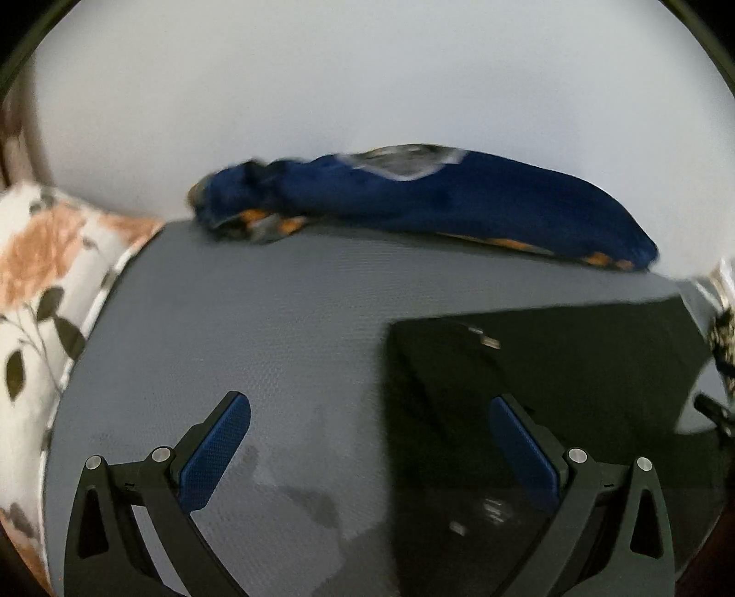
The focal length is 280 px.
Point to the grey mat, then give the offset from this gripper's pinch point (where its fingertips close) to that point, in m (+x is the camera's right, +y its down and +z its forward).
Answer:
(257,331), offset (-0.099, -0.016, 0.110)

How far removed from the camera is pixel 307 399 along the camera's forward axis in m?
0.207

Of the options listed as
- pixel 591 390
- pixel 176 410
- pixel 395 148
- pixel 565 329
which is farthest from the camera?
pixel 395 148

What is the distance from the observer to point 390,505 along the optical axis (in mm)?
161

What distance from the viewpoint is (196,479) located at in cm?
6.3

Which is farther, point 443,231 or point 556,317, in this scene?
point 443,231

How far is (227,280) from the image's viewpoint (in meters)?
0.276

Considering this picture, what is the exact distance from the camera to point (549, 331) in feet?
0.841

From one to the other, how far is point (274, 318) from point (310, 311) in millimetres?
35

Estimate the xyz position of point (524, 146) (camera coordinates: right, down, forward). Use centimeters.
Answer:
(23.0, -24.4, 32.1)

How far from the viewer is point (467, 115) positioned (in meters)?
0.299

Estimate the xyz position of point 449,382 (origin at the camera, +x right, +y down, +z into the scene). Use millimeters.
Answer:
(60, 54, 204)

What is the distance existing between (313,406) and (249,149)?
13.98 inches

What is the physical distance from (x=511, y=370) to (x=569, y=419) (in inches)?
2.99

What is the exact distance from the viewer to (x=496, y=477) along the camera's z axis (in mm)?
159

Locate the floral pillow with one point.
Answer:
(42, 285)

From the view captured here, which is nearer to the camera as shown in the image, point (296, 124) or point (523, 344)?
point (523, 344)

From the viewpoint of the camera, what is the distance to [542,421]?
0.190 metres

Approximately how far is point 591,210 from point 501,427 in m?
0.400
